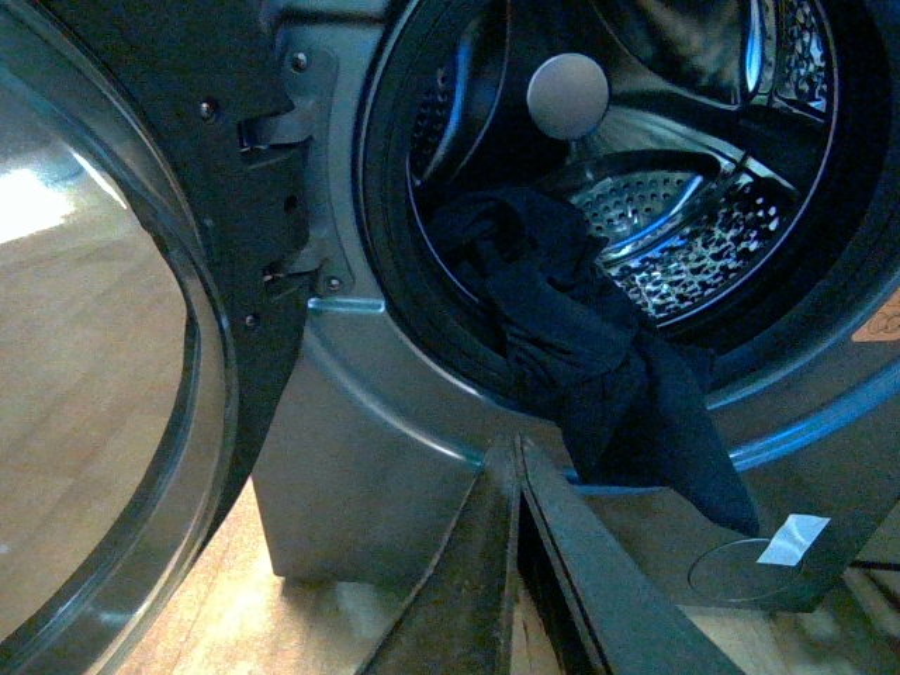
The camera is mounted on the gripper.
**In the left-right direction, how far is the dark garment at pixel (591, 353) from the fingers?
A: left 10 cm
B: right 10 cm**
B

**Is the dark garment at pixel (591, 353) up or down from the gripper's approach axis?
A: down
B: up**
A

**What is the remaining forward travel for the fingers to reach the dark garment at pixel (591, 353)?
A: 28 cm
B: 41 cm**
A

